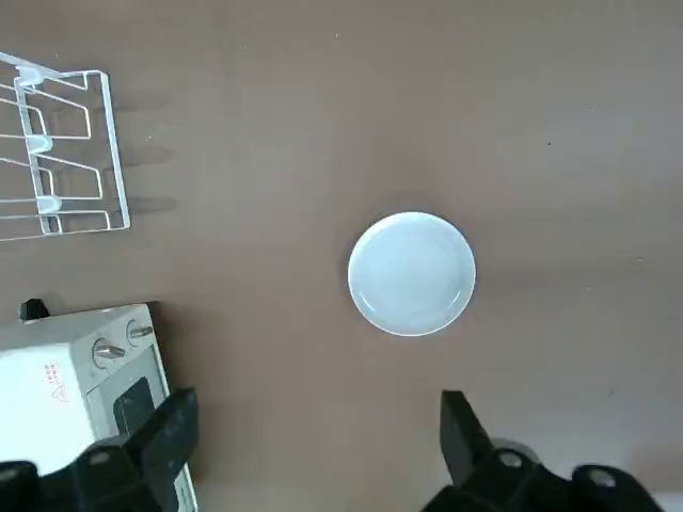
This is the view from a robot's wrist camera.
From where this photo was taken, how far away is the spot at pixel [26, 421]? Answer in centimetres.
Seen from the camera, the spot at pixel [26, 421] lies at a depth of 46.5 cm.

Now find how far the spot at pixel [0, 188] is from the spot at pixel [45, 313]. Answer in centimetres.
As the crow flies, the spot at pixel [45, 313] to the spot at pixel [0, 188] is 20.3 cm.

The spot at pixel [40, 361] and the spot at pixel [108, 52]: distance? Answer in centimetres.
The 3D distance between the spot at pixel [40, 361] and the spot at pixel [108, 52] comes to 43.6 cm.

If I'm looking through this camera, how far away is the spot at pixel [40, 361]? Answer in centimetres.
The spot at pixel [40, 361] lies at roughly 45.2 cm from the camera.

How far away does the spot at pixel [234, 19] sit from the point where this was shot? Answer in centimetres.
Looking through the camera, the spot at pixel [234, 19] is about 57.7 cm away.

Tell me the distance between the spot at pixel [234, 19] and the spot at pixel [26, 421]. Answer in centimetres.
The spot at pixel [234, 19] and the spot at pixel [26, 421] sit about 57.2 cm from each other.

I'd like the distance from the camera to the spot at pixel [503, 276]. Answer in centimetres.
The estimated depth of the spot at pixel [503, 276] from the camera is 61.7 cm.

